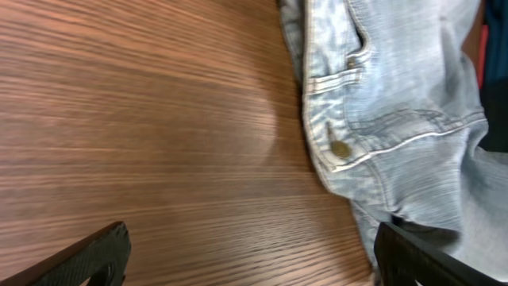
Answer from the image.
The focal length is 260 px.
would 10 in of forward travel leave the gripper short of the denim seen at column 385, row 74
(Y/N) N.
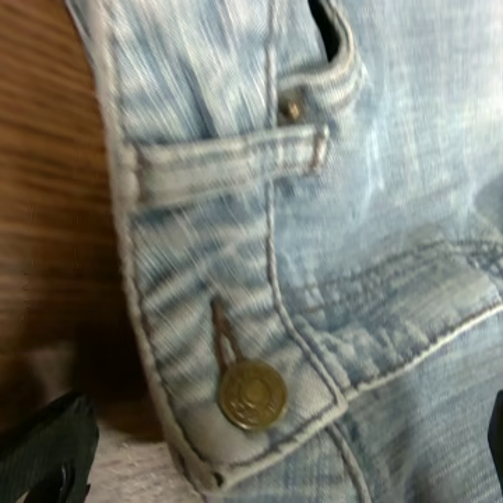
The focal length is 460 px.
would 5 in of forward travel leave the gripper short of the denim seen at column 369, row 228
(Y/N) N.
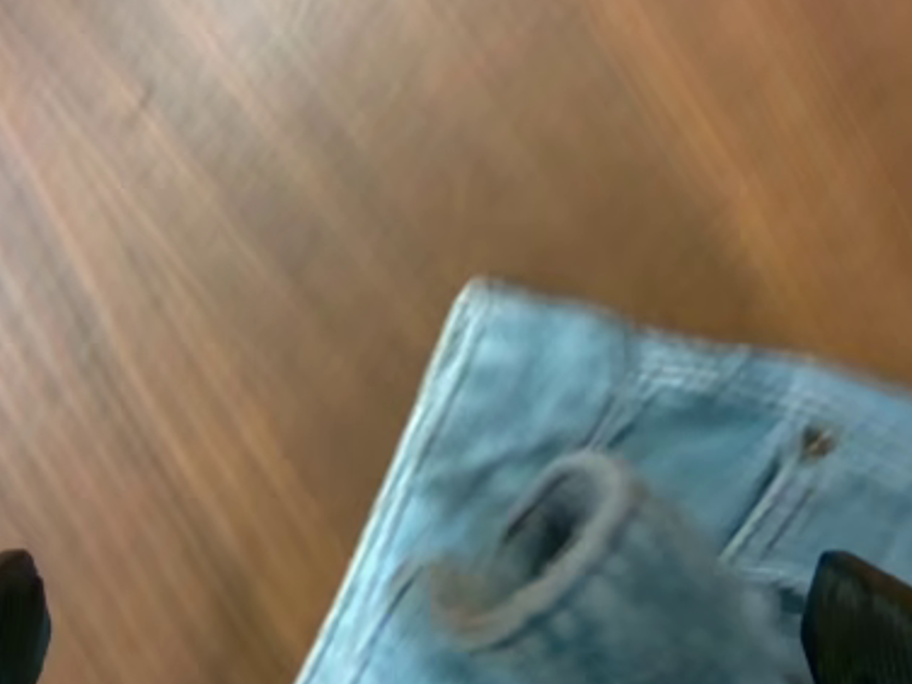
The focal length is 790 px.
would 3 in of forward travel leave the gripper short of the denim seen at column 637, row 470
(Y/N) Y.
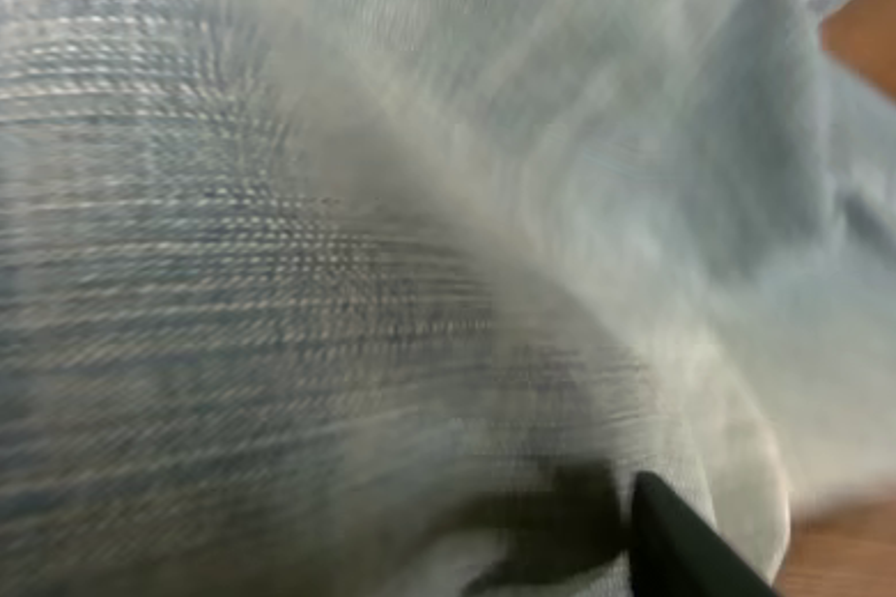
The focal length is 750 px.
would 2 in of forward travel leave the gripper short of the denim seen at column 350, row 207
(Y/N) Y.
